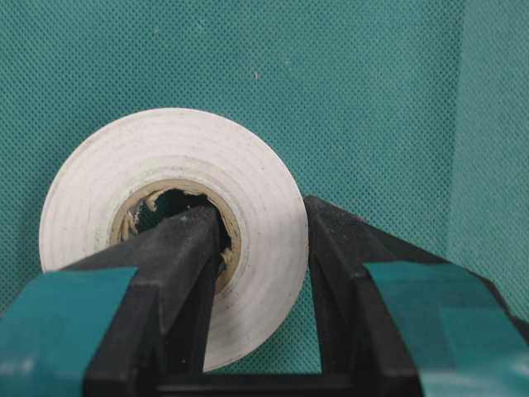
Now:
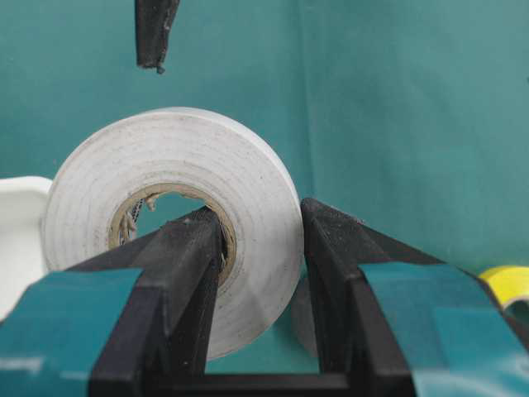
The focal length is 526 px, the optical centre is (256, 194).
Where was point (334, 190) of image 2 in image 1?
[503, 133]
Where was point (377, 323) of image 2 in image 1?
on the gripper
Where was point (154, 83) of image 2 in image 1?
out of view
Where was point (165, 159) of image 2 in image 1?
moved
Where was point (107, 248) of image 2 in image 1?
moved
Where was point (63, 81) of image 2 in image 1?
out of view
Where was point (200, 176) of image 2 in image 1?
moved
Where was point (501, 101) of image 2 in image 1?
out of view
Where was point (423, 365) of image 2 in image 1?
on the gripper
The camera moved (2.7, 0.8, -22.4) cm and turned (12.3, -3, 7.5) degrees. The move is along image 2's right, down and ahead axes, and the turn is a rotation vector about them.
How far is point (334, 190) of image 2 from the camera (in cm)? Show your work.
Match in image 1: (503, 133)
Lens distortion: small
Corrected for the turn = (503, 133) rotated by (-12.3, 3, -7.5) degrees = (532, 212)
Disparity in x = 532 - 334 = 198 px
Pixels from centre = 532 - 256 = 276 px
Depth = (focal length × move right - pixels from centre × move ahead) / disparity = (526 × 2.7 - 276 × (-22.4)) / 198 = (1420.2 - (-6182.4)) / 198 = 7602.6 / 198 = 38.4 cm
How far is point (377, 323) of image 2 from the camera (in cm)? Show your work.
Match in image 1: it moves with the camera, so can't triangulate
Estimated depth ≈ 8.7 cm
